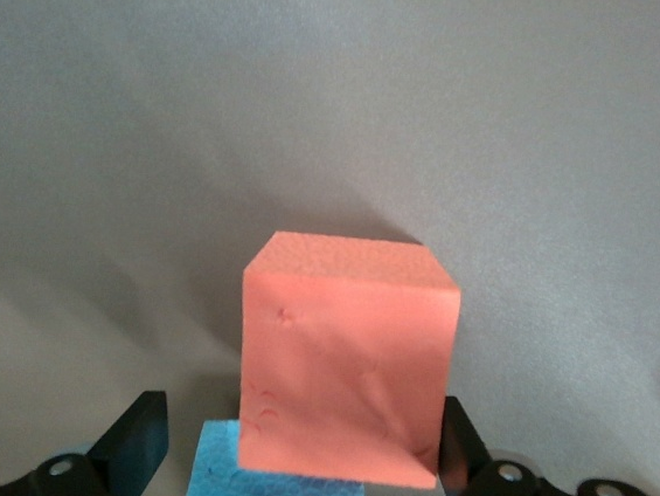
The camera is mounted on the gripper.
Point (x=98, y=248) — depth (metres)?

I'd estimate 0.183 m.

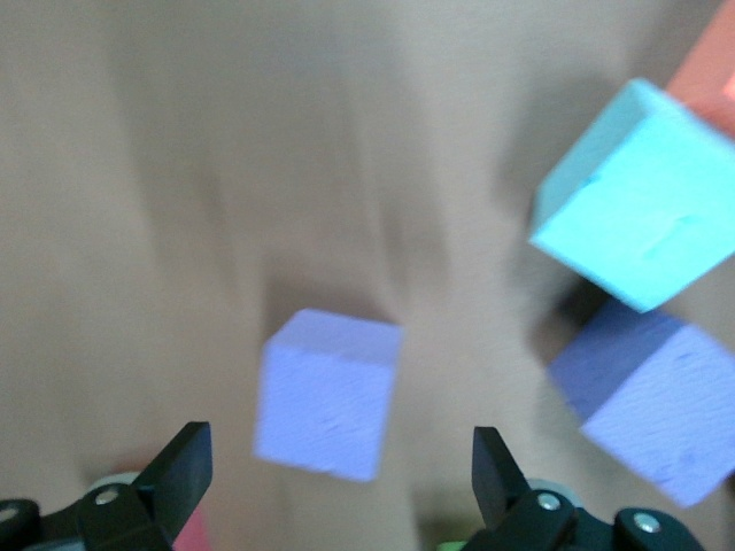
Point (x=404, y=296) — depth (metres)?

I'd estimate 0.248 m.

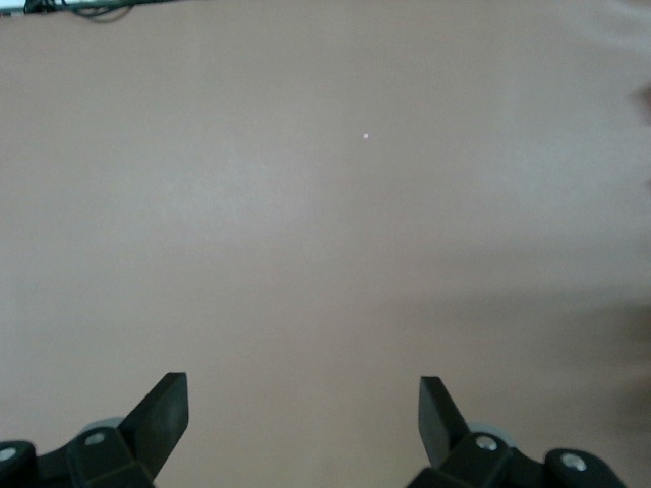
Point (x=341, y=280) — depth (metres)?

I'd estimate 0.674 m.

